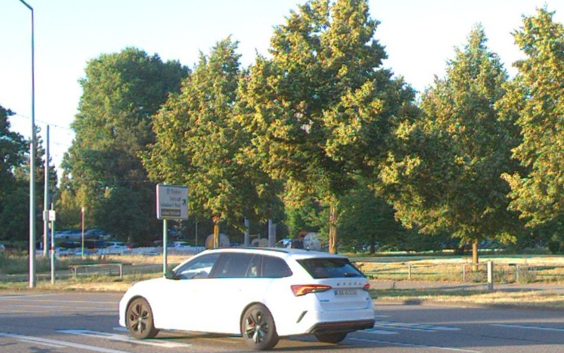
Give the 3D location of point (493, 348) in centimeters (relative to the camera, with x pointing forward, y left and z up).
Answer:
(1534, -319, -248)

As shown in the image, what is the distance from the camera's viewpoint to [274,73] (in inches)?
1257

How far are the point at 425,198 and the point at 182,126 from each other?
1545 centimetres

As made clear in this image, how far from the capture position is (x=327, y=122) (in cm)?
3172

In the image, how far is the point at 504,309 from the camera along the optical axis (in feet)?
82.4

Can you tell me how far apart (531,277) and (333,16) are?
36.6 feet

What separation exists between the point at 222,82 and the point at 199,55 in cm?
185

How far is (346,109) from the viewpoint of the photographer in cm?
3327

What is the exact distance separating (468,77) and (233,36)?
12.0 meters

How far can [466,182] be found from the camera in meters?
39.4

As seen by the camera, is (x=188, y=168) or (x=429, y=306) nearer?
(x=429, y=306)

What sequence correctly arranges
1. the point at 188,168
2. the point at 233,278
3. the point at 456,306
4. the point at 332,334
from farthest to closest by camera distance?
the point at 188,168, the point at 456,306, the point at 233,278, the point at 332,334

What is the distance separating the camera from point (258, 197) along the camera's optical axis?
46588 millimetres

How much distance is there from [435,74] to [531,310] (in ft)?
54.6

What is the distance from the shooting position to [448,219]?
127 ft

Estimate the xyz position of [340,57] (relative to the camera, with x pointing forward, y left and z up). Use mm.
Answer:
(32738, -1844, 3570)

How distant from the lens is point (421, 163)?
3209 cm

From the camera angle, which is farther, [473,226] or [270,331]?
[473,226]

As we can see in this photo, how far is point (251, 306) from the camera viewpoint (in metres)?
15.4

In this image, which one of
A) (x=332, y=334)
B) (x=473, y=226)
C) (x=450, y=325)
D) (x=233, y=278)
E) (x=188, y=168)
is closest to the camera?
(x=332, y=334)

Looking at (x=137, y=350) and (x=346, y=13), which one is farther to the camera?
(x=346, y=13)

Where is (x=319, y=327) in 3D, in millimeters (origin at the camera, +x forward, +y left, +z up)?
(14516, -530, -2011)

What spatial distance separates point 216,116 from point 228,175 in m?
2.55
